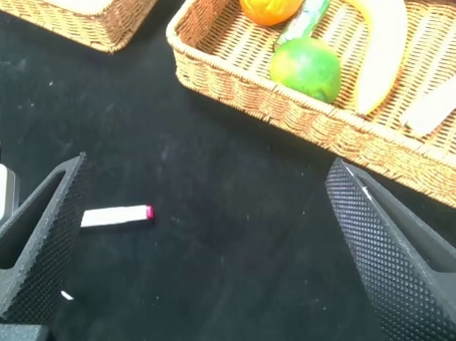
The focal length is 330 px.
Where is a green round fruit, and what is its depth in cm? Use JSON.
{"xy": [305, 63], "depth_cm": 30.1}
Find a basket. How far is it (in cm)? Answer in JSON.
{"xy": [451, 163], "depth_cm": 25.5}
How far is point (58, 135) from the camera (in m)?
0.397
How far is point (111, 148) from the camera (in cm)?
38.0
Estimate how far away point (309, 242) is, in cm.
31.5
